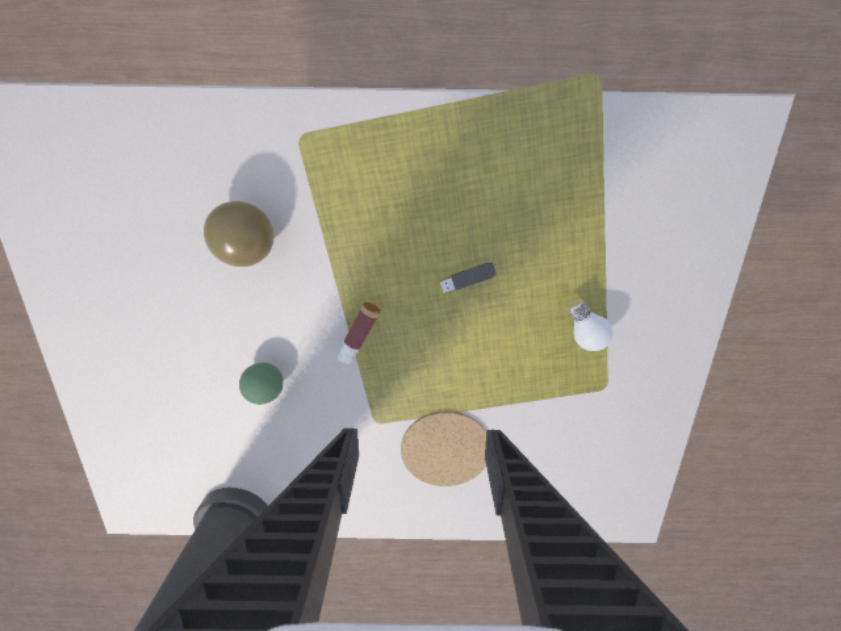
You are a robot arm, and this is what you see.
**Question:** Please state the horizontal and vertical adjustment that aligns the gripper's axis with the spot at (556, 458). Use cm. Round it. Say it as you would aloud.
**Answer:** right sixteen centimetres; down twenty-four centimetres

**Question:** What advance is still needed to bring the fingertips level with the bulb in cm? Round it. Say it as you would aloud.
**Answer:** twenty-five centimetres

**Question:** In the left-right direction, how far is the bulb from the fingers in cm? Round it. Say it as you would aloud.
**Answer:** right sixteen centimetres

**Question:** In this image, is the battery less than 60 centimetres from the tips of the fingers?
**Answer:** yes

**Question:** From the fingertips, how far forward (along the gripper axis) is the ball near (238, 234) in cm? Round it. Say it as you would aloud.
**Answer:** twenty-two centimetres

